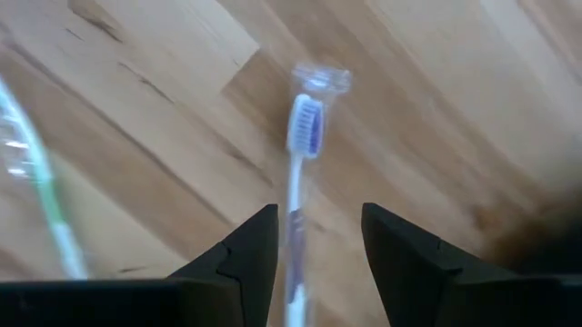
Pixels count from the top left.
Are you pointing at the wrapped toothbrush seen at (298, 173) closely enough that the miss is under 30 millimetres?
yes
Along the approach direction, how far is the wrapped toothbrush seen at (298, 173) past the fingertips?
approximately 67 millimetres
